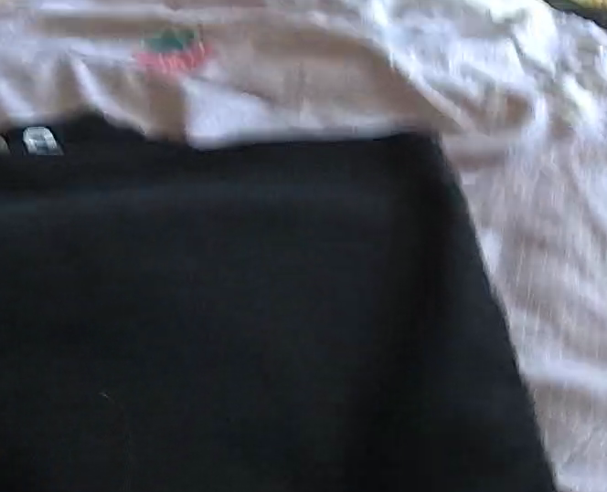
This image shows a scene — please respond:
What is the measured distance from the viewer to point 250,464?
0.12 m

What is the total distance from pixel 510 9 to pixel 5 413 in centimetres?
71.3

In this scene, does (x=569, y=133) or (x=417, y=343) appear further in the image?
(x=569, y=133)

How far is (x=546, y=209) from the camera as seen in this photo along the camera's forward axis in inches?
9.31

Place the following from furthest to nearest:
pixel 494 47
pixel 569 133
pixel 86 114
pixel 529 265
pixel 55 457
pixel 494 47 → pixel 569 133 → pixel 86 114 → pixel 529 265 → pixel 55 457

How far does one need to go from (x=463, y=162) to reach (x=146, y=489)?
8.17 inches

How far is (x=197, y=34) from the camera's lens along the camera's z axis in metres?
0.35

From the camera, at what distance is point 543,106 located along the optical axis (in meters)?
0.31

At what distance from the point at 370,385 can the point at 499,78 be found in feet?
0.92

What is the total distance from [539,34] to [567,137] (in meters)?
0.22

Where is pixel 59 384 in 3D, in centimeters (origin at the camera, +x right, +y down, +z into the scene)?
(-5.9, 3.3, 12.3)

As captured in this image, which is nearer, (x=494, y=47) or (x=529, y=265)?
(x=529, y=265)

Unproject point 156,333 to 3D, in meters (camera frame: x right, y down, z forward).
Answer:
(-0.037, 0.022, 0.138)

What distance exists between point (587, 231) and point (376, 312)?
0.13m

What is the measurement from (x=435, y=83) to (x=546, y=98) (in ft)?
0.27

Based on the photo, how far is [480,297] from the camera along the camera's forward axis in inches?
6.60

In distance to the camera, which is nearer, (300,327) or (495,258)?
(300,327)

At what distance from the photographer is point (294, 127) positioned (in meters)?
0.27

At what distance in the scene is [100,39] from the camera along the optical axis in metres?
0.35

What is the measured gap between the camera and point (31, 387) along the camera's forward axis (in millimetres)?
122

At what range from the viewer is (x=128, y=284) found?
0.15m

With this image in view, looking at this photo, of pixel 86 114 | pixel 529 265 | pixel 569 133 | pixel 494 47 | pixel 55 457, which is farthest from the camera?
pixel 494 47

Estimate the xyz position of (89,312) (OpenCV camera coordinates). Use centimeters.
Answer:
(-5.6, 1.7, 14.0)
